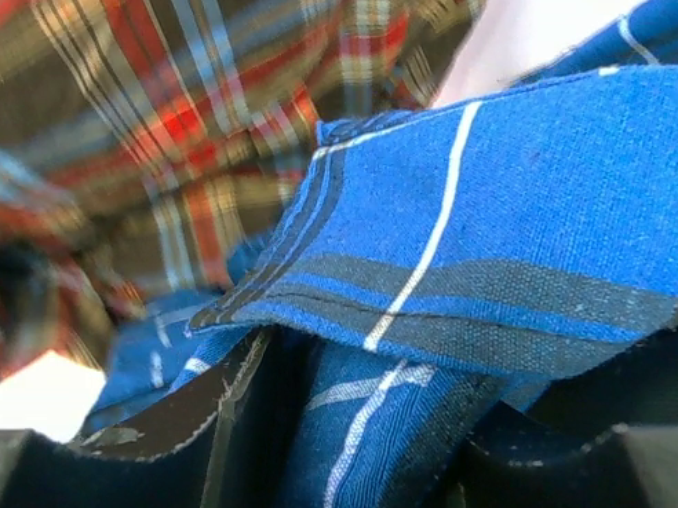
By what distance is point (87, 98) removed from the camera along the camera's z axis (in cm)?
23.6

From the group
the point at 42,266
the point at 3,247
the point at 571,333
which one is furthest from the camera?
the point at 42,266

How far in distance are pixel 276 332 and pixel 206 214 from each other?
36.7 centimetres

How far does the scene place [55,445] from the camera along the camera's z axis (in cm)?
3.4

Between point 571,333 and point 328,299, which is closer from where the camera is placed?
point 571,333

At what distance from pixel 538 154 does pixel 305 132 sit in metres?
0.309

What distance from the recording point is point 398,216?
3.81 inches

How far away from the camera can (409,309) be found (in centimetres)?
8.4

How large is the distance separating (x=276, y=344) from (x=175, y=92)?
198 millimetres

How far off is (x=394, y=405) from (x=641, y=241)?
0.138ft

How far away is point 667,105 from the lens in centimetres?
7.3

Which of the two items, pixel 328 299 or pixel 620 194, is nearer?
pixel 620 194

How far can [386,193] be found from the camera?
0.339 ft

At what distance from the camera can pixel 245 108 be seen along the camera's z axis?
0.318 meters

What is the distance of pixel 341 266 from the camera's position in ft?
0.326

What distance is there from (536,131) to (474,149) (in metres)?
0.011

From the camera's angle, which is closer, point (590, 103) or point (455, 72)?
point (590, 103)

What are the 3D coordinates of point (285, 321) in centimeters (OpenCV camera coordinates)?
(-1.0, 1.2, 9.7)

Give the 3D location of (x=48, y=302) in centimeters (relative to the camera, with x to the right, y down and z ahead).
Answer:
(-20.7, 3.4, 38.2)

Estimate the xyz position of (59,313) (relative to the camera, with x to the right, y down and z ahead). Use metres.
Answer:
(-0.198, 0.042, 0.380)

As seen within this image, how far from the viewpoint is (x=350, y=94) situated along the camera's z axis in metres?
0.398

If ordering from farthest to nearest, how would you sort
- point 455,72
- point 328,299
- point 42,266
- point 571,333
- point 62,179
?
1. point 455,72
2. point 42,266
3. point 62,179
4. point 328,299
5. point 571,333

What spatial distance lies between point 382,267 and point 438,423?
27mm
